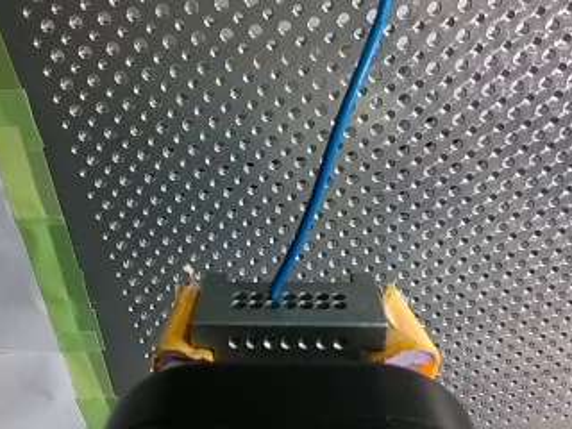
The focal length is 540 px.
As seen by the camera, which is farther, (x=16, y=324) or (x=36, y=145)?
(x=16, y=324)

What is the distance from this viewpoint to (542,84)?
0.392 metres

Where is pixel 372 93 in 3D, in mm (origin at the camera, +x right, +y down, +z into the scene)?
(63, -88, 394)

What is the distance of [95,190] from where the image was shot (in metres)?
0.435

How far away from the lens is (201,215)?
1.465 ft

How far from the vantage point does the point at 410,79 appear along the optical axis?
0.389 meters

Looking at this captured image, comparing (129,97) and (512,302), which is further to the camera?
(512,302)

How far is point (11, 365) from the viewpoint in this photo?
54.3cm

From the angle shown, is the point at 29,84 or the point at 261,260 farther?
the point at 261,260

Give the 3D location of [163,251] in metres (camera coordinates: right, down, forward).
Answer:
(-0.106, 0.032, 0.465)

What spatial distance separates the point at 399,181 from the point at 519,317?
19.1cm

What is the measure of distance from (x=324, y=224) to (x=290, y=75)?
0.128 meters

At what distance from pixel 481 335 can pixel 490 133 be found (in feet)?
0.684

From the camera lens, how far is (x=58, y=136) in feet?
1.347

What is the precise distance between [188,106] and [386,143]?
0.500 ft

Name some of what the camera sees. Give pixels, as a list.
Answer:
- blue cable [326,161]
- black connector [288,328]

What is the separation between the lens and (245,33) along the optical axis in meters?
0.373

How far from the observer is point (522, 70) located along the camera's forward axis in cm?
38.7
